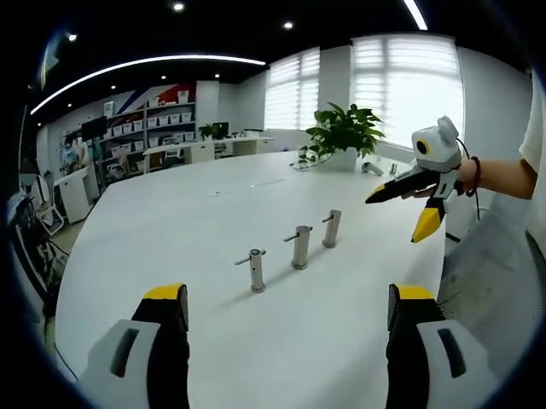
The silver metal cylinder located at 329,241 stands six centimetres high.
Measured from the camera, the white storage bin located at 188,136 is four hundred thirty-three centimetres away.
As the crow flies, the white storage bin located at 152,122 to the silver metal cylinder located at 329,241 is five hundred forty-two centimetres.
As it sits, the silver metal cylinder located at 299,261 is six centimetres tall.
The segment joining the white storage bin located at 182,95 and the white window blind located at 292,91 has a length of three hundred nineteen centimetres.
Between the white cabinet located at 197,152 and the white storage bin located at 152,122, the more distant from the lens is the white storage bin.
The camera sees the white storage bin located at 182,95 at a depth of three hundred eighty-one centimetres.
